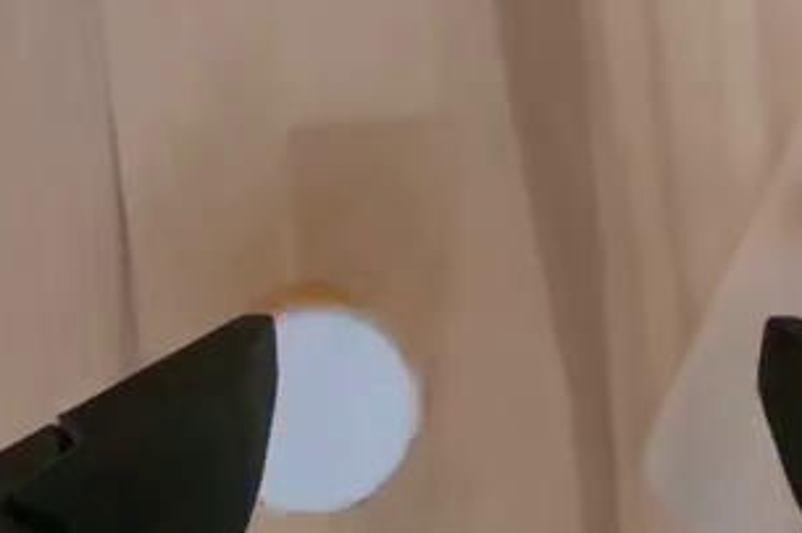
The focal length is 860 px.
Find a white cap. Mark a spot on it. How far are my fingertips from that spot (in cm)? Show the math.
Where the fingertips would meet: pixel (535, 345), depth ~ 10.9 cm
White cap: pixel (345, 405), depth ~ 18.6 cm
Ahead = object depth - fingertip depth = 18.6 - 10.9 = 7.7 cm
Right of the fingertips ~ -3.4 cm
Down from the fingertips ~ 2.6 cm
Total distance = sqrt(ahead**2 + right**2 + down**2) = sqrt(7.7**2 + (-3.4)**2 + 2.6**2) = 8.8 cm
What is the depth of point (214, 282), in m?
0.243
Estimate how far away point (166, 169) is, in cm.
23.9
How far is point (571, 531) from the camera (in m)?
0.268
